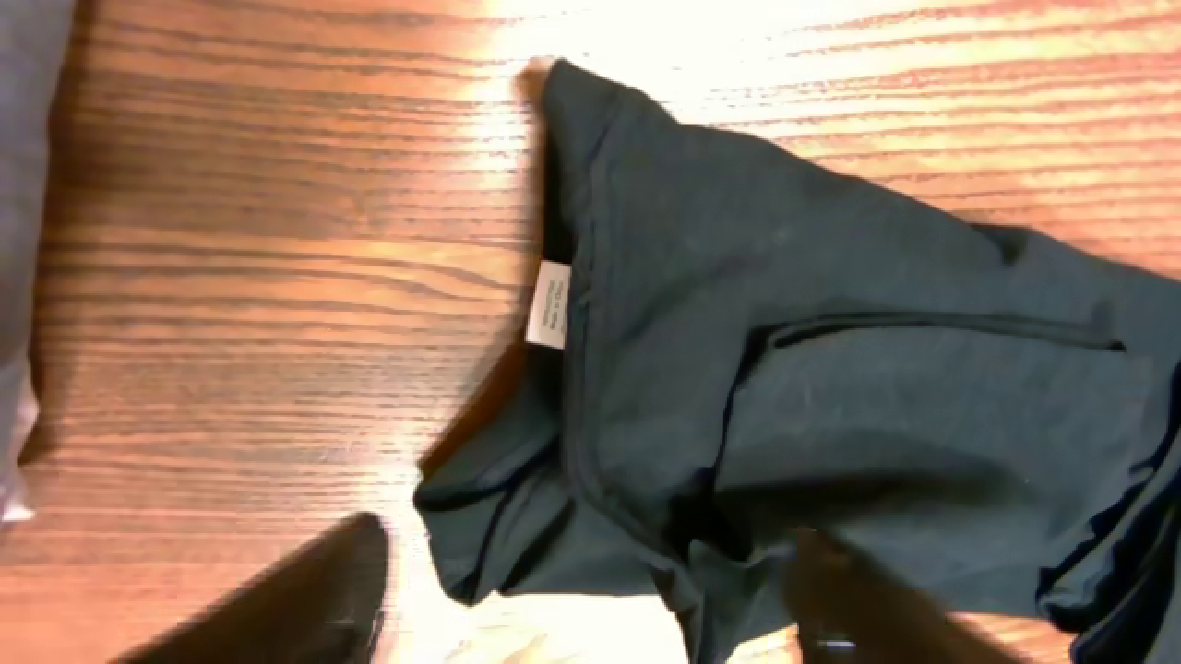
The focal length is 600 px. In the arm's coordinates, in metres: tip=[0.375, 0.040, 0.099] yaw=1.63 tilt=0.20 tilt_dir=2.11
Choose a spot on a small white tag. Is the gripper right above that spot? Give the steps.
Small white tag: at (550, 299)
Where the gripper would land: (532, 320)
Gap right in the image ≈ 0.006 m
Gap up in the image ≈ 0.007 m
Image right, in the arm's axes = (cos(yaw), sin(yaw)) = (cos(1.63), sin(1.63)) = (-0.059, 0.998)
Image up, in the arm's axes = (-sin(yaw), cos(yaw)) = (-0.998, -0.059)
Move = gap right × image right + gap up × image up = 0.006 × (-0.059, 0.998) + 0.007 × (-0.998, -0.059) = (-0.007, 0.006) m
Goal = tip + move = (0.375, 0.040) + (-0.007, 0.006) = (0.368, 0.046) m
Distance to move = √((-0.007)² + 0.006²) = 0.009 m
Lined up (within 0.02 m)? 0.009 < 0.02, so yes
